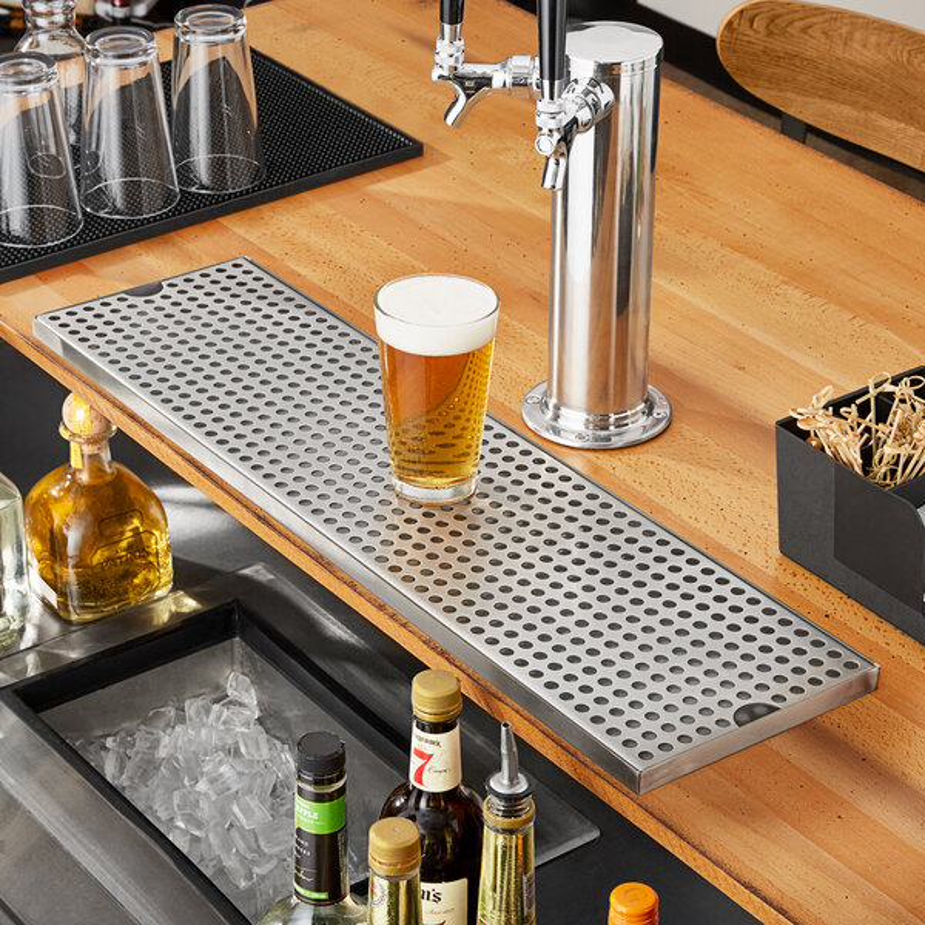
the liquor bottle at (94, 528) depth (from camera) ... 2.10 m
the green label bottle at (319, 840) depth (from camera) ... 1.50 m
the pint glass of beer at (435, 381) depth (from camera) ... 1.60 m
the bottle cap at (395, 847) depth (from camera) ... 1.44 m
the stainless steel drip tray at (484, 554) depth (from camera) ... 1.60 m
